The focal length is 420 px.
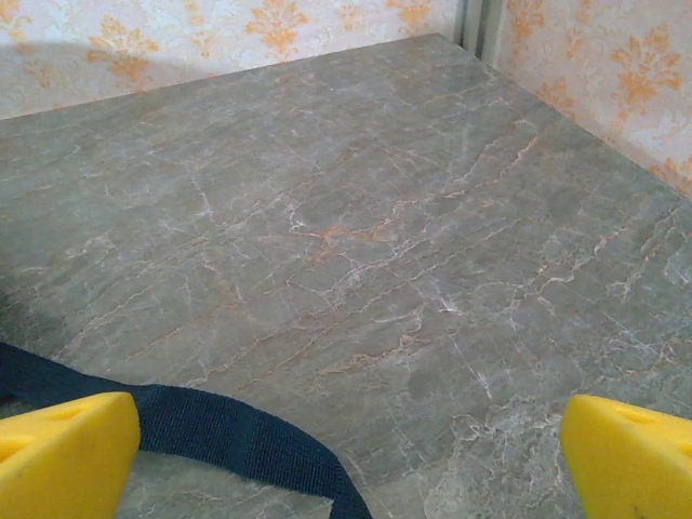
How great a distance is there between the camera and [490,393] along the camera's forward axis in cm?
17.2

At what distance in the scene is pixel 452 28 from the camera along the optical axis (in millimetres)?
458

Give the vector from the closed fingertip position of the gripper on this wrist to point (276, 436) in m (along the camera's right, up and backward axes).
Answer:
(-0.027, -0.031, -0.061)

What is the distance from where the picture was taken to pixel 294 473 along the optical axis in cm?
15.2

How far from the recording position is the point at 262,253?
0.777 ft

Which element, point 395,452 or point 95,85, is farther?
point 95,85

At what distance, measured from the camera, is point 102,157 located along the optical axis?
1.051 feet

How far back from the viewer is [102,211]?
273 millimetres

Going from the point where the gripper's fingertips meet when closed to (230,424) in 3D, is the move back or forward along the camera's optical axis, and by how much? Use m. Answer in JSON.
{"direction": "forward", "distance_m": 0.064}

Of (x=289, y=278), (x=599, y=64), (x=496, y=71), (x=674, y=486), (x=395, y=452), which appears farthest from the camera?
(x=496, y=71)

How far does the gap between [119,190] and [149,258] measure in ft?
0.263

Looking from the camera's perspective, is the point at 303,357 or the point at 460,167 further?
the point at 460,167

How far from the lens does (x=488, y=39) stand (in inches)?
17.02

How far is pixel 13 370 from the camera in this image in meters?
0.188

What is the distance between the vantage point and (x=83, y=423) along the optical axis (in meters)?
0.076

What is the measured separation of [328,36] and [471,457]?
40.8 cm

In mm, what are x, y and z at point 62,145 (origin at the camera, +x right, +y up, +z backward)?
(-232, 89, -337)

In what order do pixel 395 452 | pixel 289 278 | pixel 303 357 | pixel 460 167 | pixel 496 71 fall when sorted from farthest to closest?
pixel 496 71 → pixel 460 167 → pixel 289 278 → pixel 303 357 → pixel 395 452

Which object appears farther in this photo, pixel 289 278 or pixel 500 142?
pixel 500 142

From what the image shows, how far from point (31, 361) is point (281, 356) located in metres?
0.116

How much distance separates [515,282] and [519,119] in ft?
0.550

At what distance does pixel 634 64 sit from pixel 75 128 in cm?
44.1

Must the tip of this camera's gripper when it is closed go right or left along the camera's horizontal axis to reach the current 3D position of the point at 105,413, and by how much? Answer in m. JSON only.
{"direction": "left", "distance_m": 0.048}

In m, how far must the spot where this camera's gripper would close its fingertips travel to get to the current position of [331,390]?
0.088

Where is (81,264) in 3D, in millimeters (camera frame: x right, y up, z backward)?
(-154, -5, -240)

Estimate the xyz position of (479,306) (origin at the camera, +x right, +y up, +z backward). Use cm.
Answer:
(6.2, -2.4, -20.3)
